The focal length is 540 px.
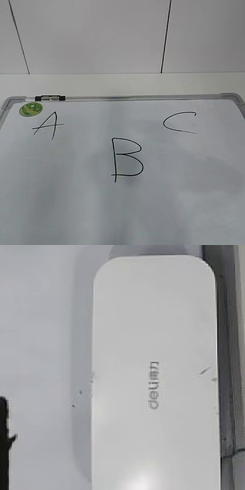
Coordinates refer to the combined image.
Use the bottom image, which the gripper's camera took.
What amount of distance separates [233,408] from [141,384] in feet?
0.189

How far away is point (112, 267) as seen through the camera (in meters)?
0.279

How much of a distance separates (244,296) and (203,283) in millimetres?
41

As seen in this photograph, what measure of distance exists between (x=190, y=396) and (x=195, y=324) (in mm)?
35

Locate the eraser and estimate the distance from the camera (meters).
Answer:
(153, 392), 0.265 meters

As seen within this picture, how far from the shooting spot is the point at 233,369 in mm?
296

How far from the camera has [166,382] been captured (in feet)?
0.868

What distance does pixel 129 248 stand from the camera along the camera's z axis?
0.305 m

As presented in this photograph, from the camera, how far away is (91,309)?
30.6 centimetres

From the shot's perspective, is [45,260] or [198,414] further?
[45,260]

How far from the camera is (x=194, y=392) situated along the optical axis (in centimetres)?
26.2

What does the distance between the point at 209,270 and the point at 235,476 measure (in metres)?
0.108

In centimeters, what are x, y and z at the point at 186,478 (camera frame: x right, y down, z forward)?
(3.0, 5.2, 26.3)

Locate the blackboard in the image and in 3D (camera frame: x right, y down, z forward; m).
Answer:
(156,322), at (0.017, -0.022, 0.269)

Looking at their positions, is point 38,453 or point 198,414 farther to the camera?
point 38,453

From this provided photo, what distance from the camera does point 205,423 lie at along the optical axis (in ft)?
0.857

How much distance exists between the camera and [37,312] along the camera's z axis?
311 millimetres

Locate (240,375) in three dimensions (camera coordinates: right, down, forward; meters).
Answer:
(0.064, 0.005, 0.296)
